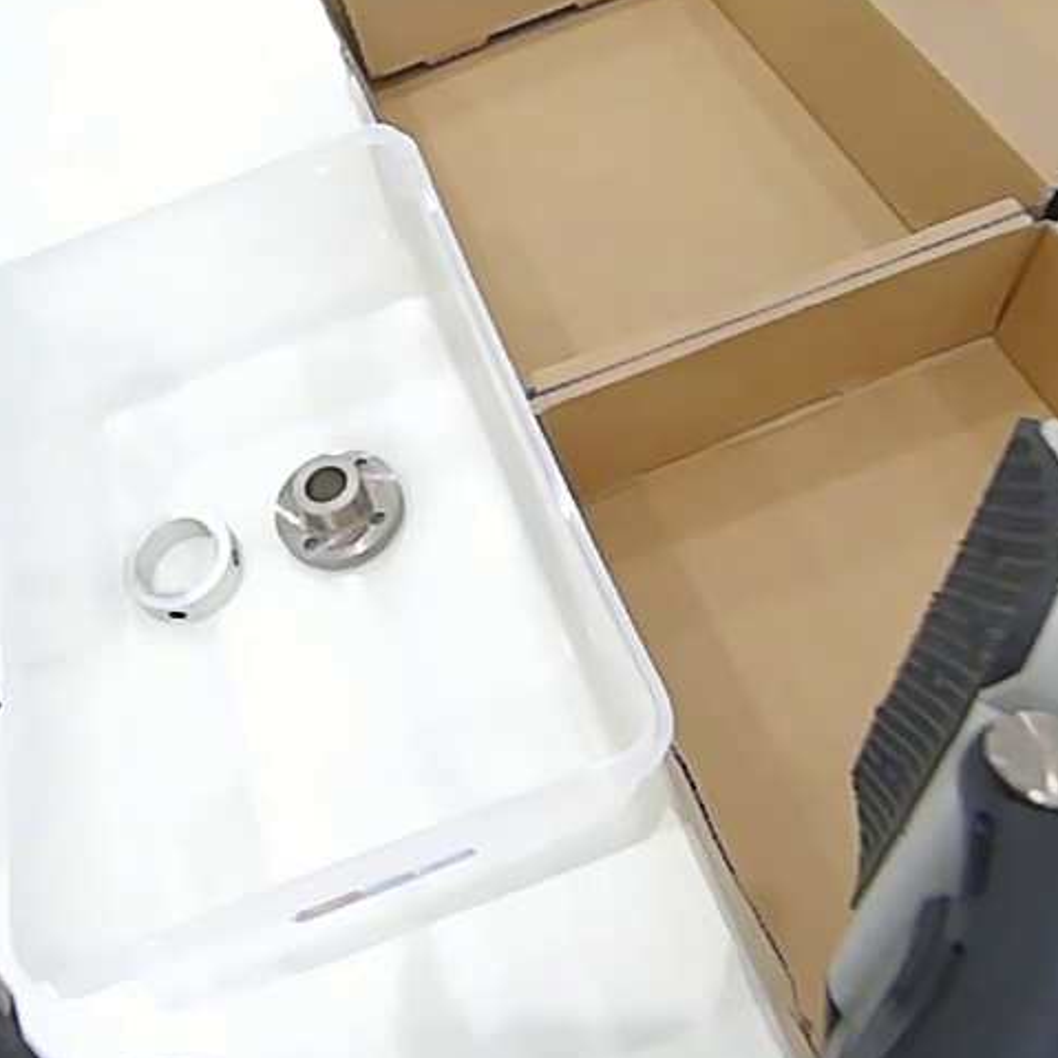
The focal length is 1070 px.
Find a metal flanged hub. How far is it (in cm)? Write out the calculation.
Position in the image: (341, 506)
Endpoints: (329, 456), (351, 567)
Size in pixels = √((351 - 329)² + (567 - 456)²) = 113 px
True size ≈ 4.8 cm
Depth = focal length × true size / size in pixels = 1070 × 4.8 / 113 = 45.5 cm
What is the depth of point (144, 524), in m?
0.484
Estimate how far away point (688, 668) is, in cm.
39.8
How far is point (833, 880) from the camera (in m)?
0.349
